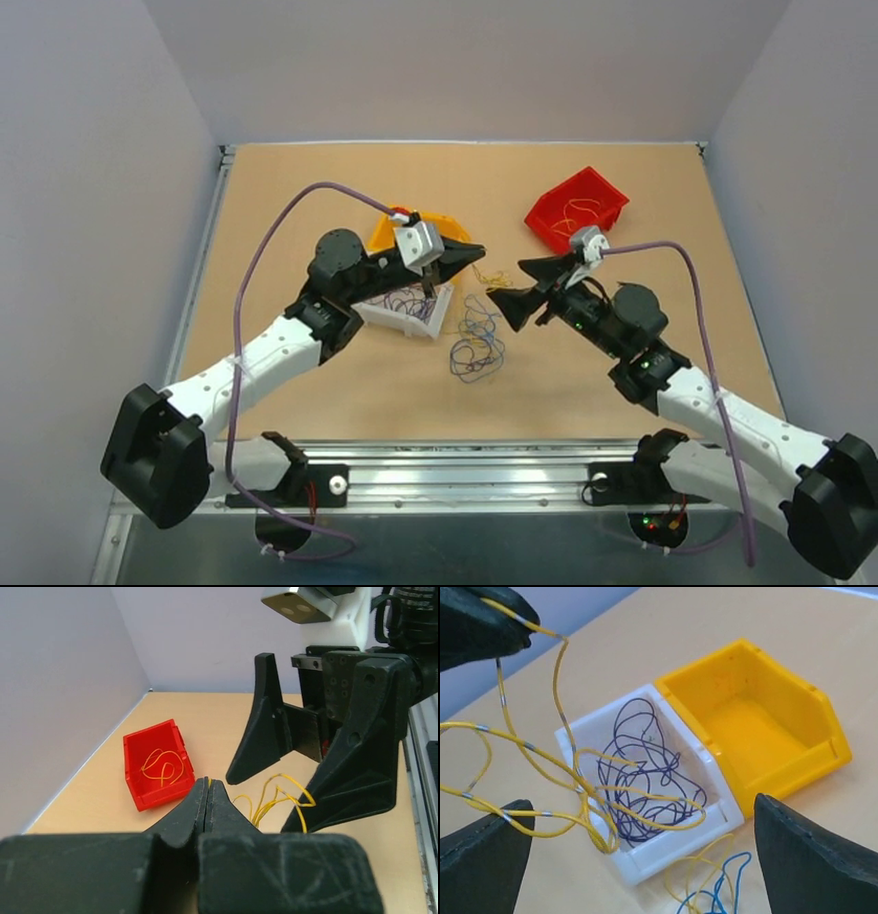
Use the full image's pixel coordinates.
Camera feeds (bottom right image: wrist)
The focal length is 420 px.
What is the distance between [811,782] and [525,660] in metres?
0.567

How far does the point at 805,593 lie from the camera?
2.125 feet

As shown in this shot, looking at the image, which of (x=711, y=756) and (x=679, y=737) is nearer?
(x=711, y=756)

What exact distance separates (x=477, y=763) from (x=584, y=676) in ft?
0.682

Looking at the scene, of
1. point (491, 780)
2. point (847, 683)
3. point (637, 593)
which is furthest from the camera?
point (637, 593)

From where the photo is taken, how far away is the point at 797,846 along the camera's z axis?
103mm

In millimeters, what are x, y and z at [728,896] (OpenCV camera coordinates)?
(61, 127, 358)

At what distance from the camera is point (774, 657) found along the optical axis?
0.560 metres

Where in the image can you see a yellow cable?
[497, 735]

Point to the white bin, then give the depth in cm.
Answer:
[677, 846], 36.4 cm

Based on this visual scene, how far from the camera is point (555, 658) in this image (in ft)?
2.343

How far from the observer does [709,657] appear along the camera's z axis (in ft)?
1.533

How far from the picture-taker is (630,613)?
75.2 cm

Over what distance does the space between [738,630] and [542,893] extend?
456mm

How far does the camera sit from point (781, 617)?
62.1 cm

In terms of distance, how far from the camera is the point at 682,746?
409 millimetres

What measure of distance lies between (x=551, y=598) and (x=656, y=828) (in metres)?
0.530

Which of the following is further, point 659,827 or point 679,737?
point 679,737

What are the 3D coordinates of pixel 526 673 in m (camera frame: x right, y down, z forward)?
(-0.226, -0.130, 0.704)
